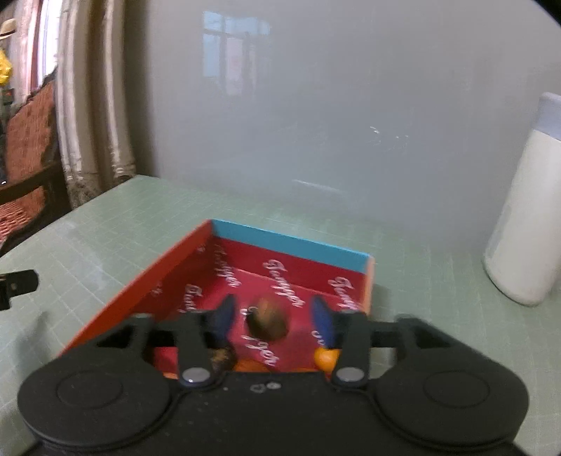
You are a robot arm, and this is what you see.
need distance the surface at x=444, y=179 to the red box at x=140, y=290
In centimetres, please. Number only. 41.8
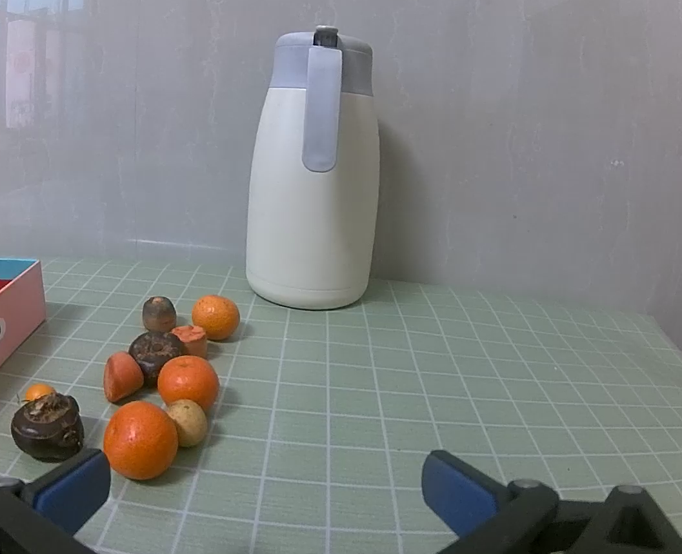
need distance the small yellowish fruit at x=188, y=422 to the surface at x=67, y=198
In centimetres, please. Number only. 45.7
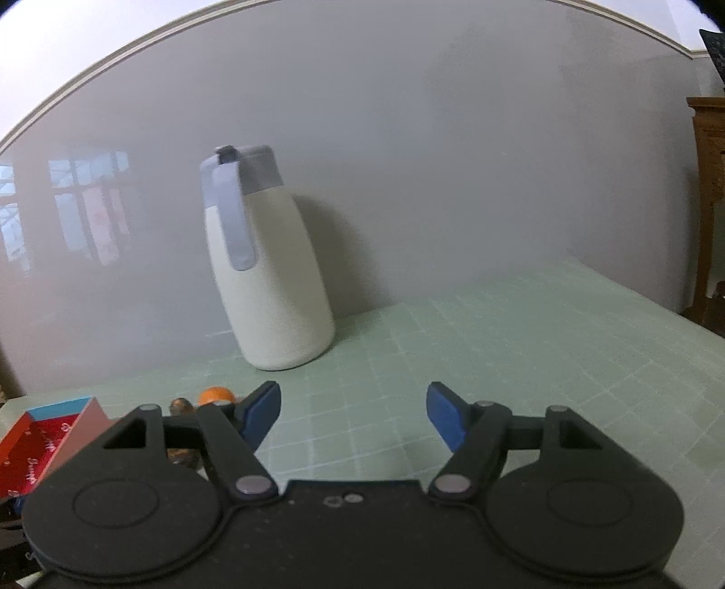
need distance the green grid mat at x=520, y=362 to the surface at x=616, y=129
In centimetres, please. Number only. 57.5
